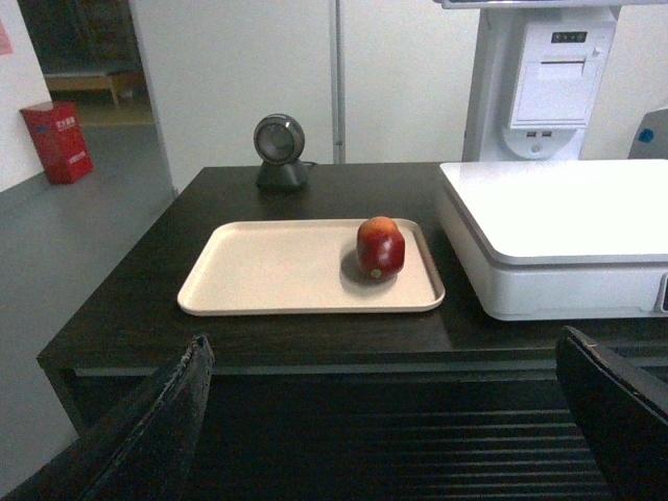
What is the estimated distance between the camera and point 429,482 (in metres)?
0.489

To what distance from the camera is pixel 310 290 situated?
1.617ft

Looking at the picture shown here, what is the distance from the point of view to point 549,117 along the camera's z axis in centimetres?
62.7

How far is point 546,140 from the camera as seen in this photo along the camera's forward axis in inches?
26.31

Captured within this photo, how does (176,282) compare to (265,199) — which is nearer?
(176,282)

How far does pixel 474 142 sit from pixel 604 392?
2.248 ft

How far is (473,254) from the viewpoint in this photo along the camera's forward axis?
0.452 meters

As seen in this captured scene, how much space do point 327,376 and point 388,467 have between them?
148mm

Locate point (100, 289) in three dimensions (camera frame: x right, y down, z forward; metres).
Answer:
(-0.295, 0.037, 0.506)

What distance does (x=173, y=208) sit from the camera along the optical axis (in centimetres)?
71.2

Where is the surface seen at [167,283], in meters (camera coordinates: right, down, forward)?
(-0.218, 0.030, 0.515)

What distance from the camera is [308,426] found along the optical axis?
1.459 ft

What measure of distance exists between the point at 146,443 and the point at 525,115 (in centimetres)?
67.6

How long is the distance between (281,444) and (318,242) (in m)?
0.266

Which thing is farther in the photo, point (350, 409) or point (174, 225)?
point (174, 225)

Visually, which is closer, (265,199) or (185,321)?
(185,321)

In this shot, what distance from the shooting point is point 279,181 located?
29.98 inches

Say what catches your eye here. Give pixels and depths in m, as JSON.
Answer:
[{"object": "fruit", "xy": [379, 247], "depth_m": 0.480}]
